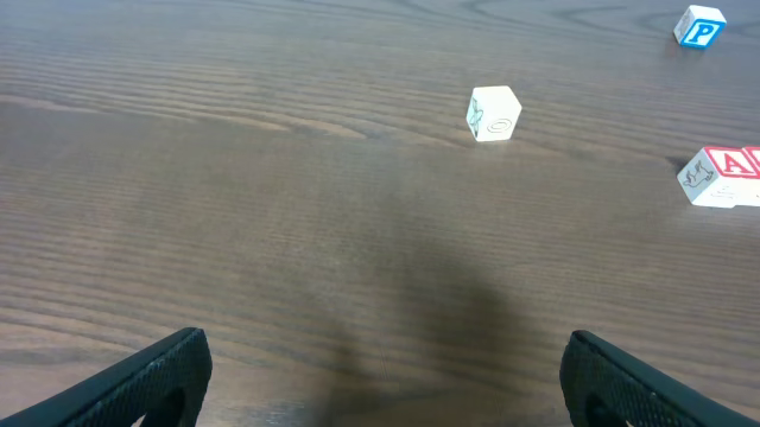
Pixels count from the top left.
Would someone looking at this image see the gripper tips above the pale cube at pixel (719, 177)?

No

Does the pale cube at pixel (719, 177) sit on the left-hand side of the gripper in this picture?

No

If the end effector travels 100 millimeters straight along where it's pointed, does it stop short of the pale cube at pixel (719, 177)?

Yes

